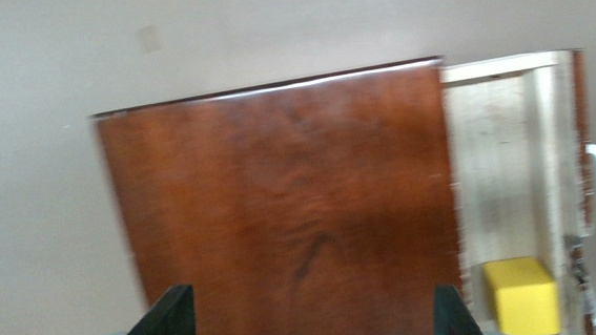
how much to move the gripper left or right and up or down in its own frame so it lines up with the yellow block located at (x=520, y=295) 16.2 centimeters right and 7.8 centimeters down
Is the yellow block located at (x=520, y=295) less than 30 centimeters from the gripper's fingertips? Yes
